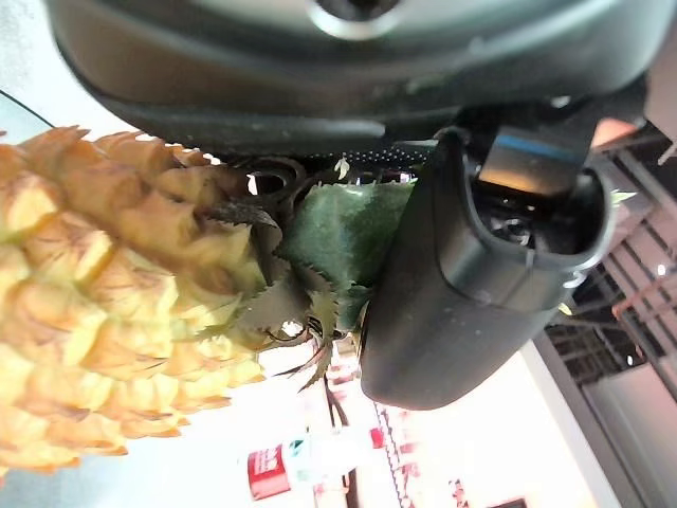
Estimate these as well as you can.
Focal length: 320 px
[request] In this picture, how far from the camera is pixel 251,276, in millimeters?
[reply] 88 mm.
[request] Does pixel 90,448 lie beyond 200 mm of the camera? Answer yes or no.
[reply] No.
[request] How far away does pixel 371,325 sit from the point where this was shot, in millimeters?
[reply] 80 mm.
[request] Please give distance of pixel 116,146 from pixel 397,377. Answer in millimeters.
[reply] 104 mm.
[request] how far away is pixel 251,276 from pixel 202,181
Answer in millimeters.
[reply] 29 mm.
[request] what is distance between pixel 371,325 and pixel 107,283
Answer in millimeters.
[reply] 66 mm.
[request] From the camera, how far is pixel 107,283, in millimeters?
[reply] 79 mm.
